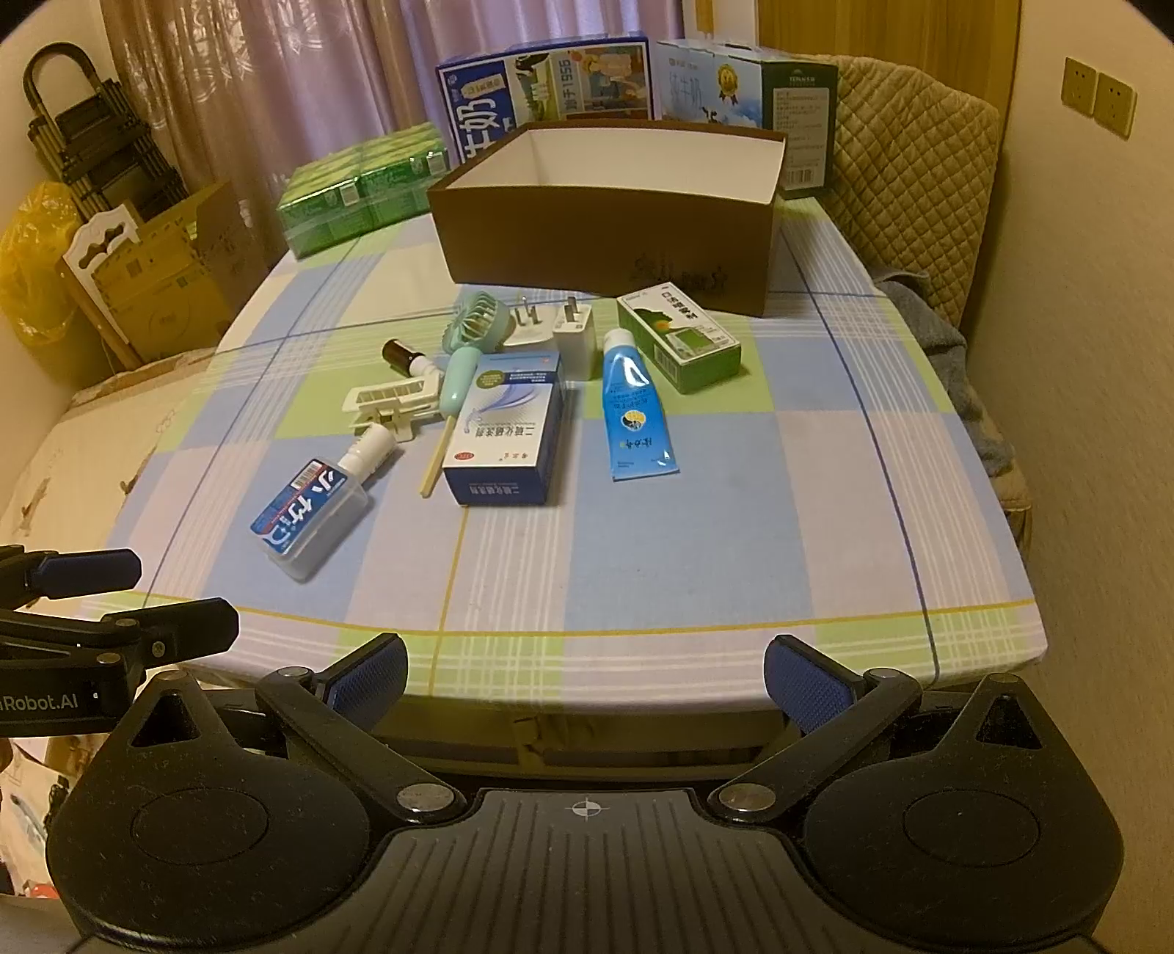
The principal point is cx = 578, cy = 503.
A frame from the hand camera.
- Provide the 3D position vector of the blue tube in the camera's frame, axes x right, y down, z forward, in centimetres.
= (3.7, -5.1, 39.2)
